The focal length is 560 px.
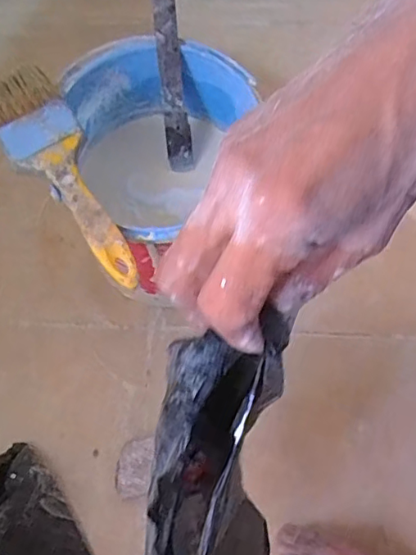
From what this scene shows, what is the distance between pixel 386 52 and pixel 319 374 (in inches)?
16.64

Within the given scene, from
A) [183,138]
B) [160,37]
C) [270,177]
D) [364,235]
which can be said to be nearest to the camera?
[270,177]

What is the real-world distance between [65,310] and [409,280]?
37.0 cm

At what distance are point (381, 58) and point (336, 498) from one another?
1.521ft

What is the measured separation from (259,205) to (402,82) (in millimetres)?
60

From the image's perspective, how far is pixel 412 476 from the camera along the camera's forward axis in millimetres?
537

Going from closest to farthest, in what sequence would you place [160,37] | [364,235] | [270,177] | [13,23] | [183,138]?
[270,177] < [364,235] < [160,37] < [183,138] < [13,23]

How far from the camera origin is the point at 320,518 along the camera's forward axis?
0.539m

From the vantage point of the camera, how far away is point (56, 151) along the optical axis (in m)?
0.432

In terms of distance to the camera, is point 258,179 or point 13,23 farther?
point 13,23

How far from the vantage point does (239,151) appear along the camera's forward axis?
0.639 feet

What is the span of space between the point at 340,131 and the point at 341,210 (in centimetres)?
2.5

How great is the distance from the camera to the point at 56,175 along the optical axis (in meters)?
0.424

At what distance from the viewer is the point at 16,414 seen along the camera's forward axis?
0.550m

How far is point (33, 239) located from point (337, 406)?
377 millimetres

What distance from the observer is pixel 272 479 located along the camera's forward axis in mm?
552

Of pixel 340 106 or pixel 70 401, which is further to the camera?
pixel 70 401

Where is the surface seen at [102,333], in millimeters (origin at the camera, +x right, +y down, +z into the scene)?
(-112, 59, 583)

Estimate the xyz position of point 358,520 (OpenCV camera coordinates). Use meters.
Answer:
(0.148, 0.239, 0.534)

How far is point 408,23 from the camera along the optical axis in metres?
0.189

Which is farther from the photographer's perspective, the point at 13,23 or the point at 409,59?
the point at 13,23

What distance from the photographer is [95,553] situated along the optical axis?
1.648 ft

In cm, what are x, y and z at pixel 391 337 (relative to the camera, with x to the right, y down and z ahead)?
(19.2, 6.4, 58.7)
